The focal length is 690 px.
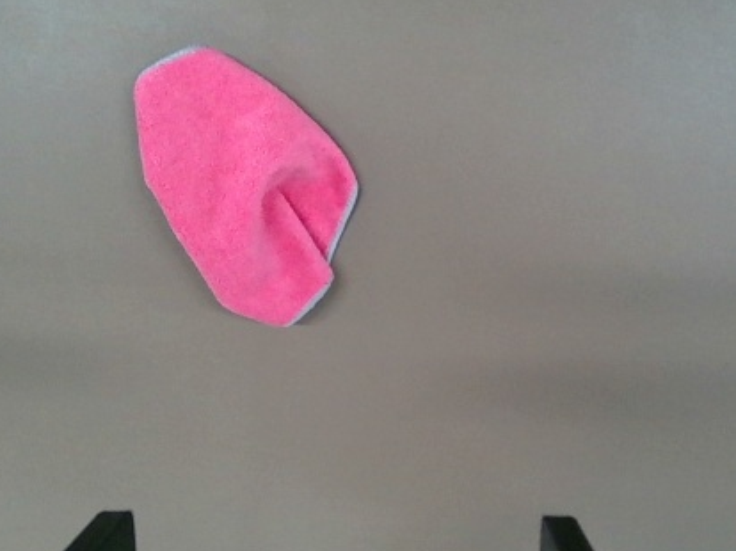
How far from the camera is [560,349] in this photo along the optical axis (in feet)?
1.938

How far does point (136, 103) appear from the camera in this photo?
0.546m

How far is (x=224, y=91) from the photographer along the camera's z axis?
1.768 feet

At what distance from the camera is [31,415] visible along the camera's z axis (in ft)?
2.000

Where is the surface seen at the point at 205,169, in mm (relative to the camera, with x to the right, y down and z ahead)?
(-128, -83, 547)

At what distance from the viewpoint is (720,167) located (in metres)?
0.556

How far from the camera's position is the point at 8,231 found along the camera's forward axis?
57.4 cm

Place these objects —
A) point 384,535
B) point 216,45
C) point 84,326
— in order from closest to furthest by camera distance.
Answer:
point 216,45 < point 84,326 < point 384,535

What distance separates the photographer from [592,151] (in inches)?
21.84

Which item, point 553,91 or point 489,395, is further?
point 489,395

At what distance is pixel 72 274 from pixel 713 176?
0.540 m

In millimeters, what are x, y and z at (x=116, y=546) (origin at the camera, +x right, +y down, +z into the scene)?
(-51, 55, 141)

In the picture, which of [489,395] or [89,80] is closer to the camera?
[89,80]

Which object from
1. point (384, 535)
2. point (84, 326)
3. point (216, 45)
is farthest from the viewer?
point (384, 535)

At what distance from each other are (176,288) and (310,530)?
0.827 feet

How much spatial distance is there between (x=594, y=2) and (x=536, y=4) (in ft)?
0.151

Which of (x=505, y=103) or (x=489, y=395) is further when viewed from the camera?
(x=489, y=395)

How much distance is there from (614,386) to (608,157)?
200 mm

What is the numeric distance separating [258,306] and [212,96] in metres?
0.172

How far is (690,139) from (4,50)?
0.550 meters

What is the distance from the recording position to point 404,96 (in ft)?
1.799

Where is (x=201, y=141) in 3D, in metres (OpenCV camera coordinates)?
(-0.130, -0.106, 0.546)

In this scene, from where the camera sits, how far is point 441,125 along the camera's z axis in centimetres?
55.3
